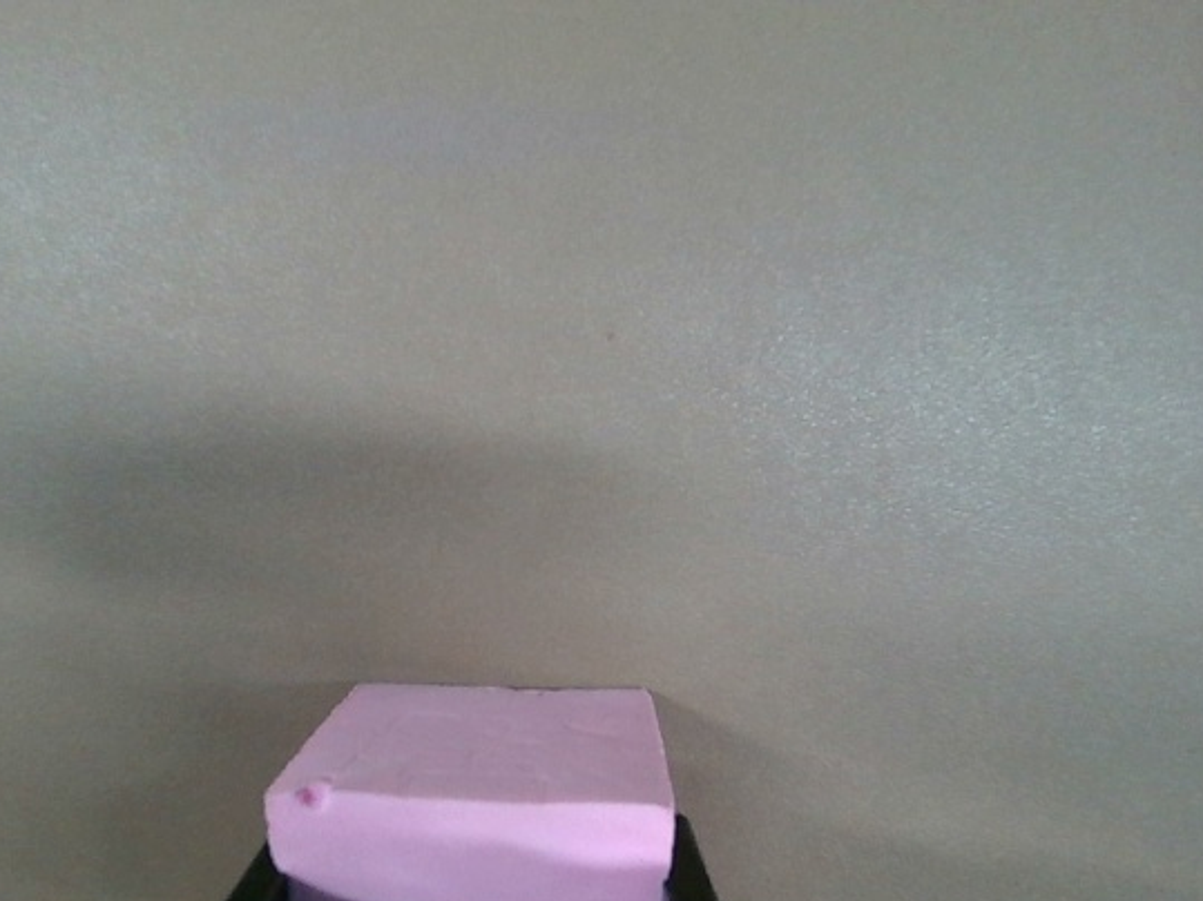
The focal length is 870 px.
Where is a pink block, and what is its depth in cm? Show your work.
Location: (474, 837)
Edges: (293, 877), (663, 877)
Apparent span = 663 - 293 = 370 px
Actual span ~ 5.7 cm
Depth = focal length * actual span / apparent span = 870 * 5.7 / 370 = 13.4 cm
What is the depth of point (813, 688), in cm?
18.4
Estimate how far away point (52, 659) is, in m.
0.193
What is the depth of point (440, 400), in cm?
18.1
